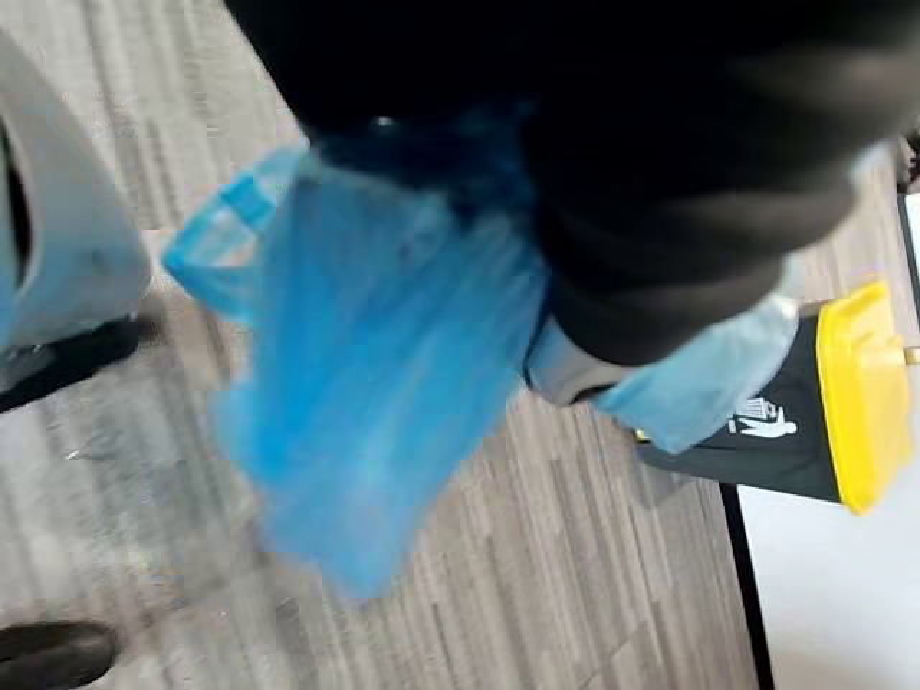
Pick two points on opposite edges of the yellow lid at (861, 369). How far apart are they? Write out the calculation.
Physical size ≈ 32.2 cm
Edges: (852, 295), (879, 496)
Size in pixels = √((879 - 852)² + (496 - 295)²) = 203 px
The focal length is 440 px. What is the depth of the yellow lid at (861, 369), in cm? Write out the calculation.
Depth = focal length · physical size / size in pixels = 440 · 32.2 / 203 = 69.8 cm
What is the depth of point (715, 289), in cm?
6.6
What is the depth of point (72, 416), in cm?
46.4
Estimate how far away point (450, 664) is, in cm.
71.3
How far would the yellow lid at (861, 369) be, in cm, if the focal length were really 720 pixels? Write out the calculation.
Depth = focal length · physical size / size in pixels = 720 · 32.2 / 203 = 114.2 cm
